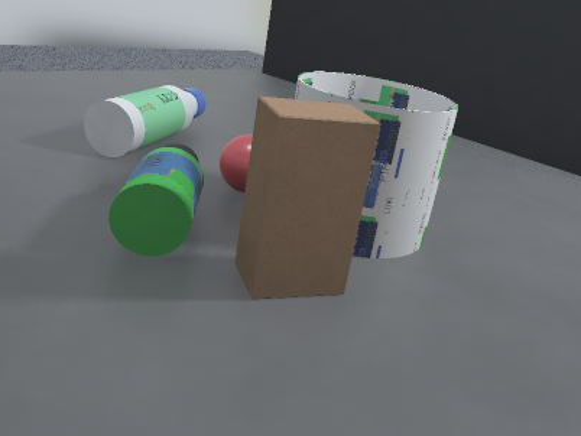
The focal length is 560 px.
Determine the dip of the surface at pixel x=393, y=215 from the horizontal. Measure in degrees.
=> 90
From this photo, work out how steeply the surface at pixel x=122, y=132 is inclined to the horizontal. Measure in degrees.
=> 90
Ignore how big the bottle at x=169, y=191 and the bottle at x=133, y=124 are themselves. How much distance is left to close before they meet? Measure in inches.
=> 2.1
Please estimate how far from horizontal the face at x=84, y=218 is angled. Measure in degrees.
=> 0
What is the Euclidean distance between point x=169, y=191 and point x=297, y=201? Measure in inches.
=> 2.8
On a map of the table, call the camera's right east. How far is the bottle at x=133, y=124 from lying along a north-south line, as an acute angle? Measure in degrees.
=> 15
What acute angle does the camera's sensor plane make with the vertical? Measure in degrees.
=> 24
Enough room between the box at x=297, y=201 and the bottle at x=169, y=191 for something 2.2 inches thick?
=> No.
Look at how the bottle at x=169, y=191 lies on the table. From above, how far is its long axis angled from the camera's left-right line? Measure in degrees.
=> 88
